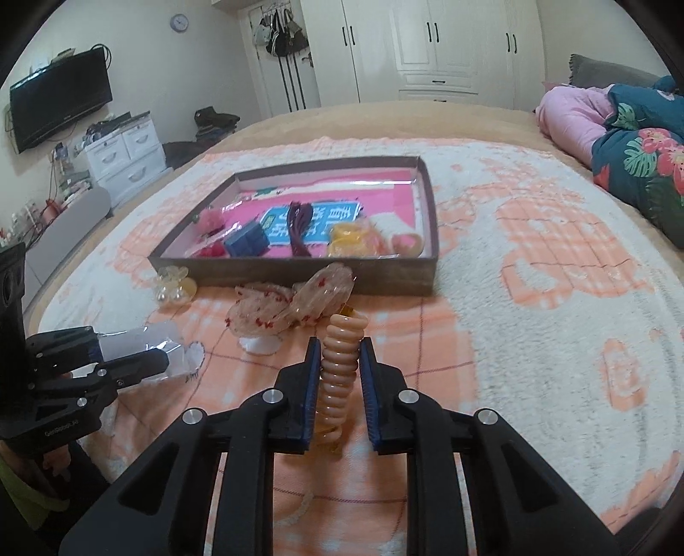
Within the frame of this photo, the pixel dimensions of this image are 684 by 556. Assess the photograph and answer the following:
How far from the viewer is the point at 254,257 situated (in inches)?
8.01

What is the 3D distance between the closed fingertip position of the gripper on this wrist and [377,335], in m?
0.05

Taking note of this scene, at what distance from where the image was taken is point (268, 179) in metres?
0.39

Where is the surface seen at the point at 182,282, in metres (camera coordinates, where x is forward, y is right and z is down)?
(0.223, -0.153, 0.001)

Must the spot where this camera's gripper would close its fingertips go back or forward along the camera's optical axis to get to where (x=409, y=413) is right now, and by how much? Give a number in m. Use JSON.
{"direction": "back", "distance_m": 0.058}

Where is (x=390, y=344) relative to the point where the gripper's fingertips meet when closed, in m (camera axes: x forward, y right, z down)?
(0.040, 0.033, 0.005)

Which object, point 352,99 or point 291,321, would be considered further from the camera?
point 352,99

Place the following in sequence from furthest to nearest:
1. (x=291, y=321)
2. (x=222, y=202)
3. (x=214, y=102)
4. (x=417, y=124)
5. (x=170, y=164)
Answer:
1. (x=214, y=102)
2. (x=170, y=164)
3. (x=417, y=124)
4. (x=222, y=202)
5. (x=291, y=321)

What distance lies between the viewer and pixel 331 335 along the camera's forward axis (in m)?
0.12

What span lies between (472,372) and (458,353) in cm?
1.6

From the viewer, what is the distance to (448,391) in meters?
0.14

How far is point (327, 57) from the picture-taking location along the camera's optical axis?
1872 mm

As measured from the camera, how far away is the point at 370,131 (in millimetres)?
632

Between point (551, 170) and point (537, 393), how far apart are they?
487mm

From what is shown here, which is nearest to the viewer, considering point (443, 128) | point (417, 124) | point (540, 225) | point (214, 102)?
point (540, 225)

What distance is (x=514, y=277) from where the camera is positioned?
186 mm

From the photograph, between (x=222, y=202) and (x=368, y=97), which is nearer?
(x=222, y=202)

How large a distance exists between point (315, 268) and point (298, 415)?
13.4 centimetres

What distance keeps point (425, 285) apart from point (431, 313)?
0.073ft

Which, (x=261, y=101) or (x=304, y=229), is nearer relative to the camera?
(x=304, y=229)

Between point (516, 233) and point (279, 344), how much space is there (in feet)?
0.83

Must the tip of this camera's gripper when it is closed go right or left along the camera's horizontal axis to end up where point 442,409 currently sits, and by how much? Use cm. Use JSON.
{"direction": "right", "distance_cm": 3.1}

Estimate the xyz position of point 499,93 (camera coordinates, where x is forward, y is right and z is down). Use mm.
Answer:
(1711, 1561, -1831)

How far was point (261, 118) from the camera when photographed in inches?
114.93

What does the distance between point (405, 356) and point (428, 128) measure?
27.87 inches

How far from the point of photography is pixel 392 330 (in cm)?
17.7

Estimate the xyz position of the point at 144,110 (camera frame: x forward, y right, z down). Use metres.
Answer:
(1.283, -1.528, -1.335)
